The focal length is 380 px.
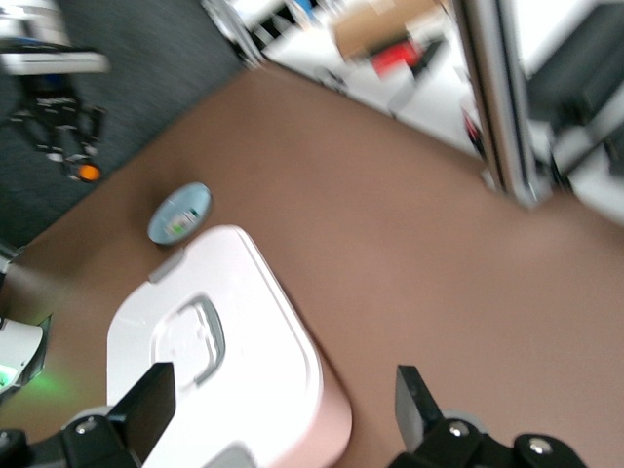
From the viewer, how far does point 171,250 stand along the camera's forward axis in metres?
0.87

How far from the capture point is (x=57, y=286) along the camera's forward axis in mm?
1063

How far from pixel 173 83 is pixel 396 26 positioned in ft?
2.78

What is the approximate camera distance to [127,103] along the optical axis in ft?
4.49

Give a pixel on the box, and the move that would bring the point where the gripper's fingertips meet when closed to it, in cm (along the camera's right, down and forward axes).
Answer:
(224, 362), offset (-8.0, 6.8, 21.7)

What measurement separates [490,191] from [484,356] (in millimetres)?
246

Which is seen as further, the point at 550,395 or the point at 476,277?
the point at 476,277

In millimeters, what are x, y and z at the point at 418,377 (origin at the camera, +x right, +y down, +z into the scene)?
(37, 51, 135)

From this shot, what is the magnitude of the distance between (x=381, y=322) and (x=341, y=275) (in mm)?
109

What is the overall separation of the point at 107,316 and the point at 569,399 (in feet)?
2.79

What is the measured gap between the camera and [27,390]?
81.0cm

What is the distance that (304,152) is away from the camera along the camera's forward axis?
2.796 feet

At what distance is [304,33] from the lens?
4.409 ft

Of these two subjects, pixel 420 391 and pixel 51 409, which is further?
pixel 51 409

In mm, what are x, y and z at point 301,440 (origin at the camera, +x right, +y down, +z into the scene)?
(-10, 168, 307)

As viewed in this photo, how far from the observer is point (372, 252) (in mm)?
579

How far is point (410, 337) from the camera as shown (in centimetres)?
46.5
